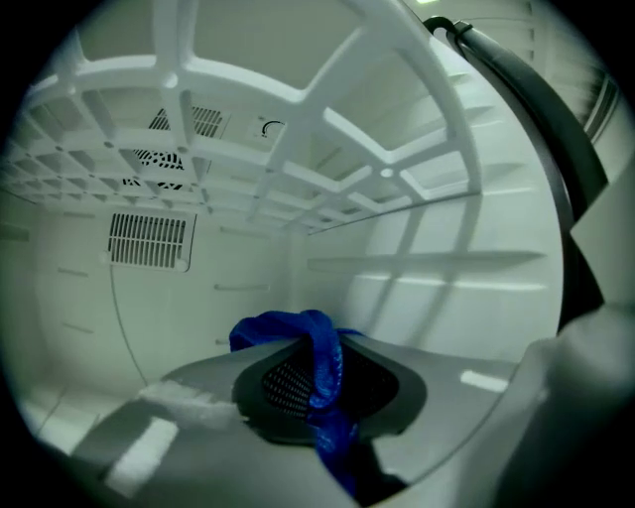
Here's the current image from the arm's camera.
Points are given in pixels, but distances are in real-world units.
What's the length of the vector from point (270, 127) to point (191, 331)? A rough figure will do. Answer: The distance of point (270, 127) from point (191, 331) is about 0.26 m.
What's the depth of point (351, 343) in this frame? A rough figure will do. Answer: The camera sees point (351, 343) at a depth of 0.09 m.
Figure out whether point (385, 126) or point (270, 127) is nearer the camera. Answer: Of point (385, 126) and point (270, 127), the one nearer the lens is point (385, 126).
